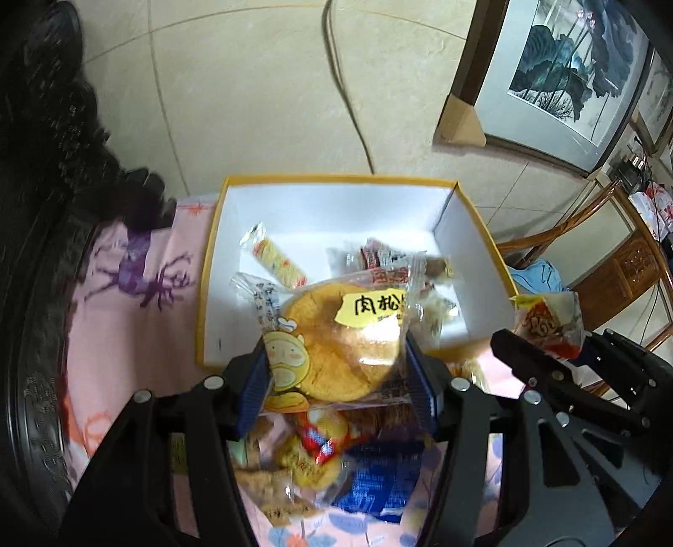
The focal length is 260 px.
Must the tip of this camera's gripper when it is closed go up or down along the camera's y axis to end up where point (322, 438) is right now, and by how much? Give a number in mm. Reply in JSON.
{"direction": "down", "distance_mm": 122}

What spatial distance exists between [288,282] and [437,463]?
1.001 feet

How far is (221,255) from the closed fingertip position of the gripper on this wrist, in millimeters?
190

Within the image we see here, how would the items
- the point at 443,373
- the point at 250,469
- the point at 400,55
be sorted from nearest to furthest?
the point at 443,373 < the point at 250,469 < the point at 400,55

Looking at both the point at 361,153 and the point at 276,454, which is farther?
the point at 361,153

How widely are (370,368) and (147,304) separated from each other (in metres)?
0.353

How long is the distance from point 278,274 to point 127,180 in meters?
0.287

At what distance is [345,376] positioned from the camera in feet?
0.310

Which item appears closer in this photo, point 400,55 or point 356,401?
point 356,401

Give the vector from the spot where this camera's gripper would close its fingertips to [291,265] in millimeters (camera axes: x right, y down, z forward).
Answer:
(-58, -39, 209)

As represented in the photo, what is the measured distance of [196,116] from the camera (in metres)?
0.307

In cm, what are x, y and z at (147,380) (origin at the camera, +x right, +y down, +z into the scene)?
(-24.4, 14.5, 24.6)

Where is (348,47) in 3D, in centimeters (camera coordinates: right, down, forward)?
(1.8, -31.1, 26.5)

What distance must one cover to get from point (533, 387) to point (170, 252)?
457 millimetres

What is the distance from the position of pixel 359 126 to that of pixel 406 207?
0.162 m

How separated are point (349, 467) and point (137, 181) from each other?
1.525 ft

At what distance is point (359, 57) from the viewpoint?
28.0 centimetres

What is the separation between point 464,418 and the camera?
0.060 metres

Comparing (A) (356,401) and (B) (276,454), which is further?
(B) (276,454)

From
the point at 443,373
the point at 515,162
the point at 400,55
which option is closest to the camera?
the point at 443,373

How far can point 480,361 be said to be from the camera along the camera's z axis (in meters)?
0.310

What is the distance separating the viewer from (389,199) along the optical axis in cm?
34.8

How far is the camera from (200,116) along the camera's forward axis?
1.018 ft

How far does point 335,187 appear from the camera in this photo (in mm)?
321

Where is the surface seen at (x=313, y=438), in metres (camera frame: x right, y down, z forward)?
(-0.020, 0.158, 0.202)

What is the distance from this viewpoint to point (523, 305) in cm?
11.2

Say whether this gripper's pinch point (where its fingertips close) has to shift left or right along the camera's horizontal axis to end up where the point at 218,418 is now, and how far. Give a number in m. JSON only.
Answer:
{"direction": "left", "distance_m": 0.035}
